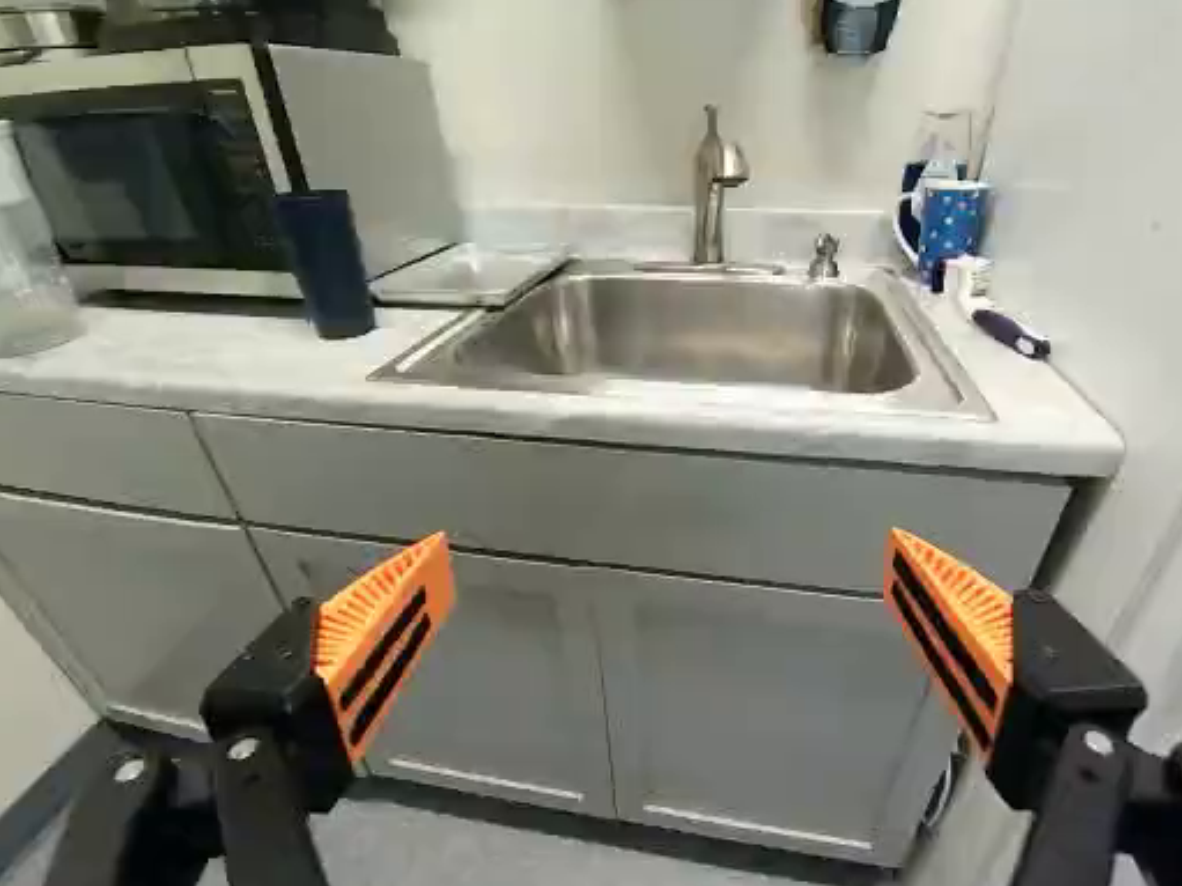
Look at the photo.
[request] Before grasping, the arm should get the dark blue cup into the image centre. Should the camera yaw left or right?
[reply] left
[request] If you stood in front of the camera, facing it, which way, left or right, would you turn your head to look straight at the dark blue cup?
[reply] right
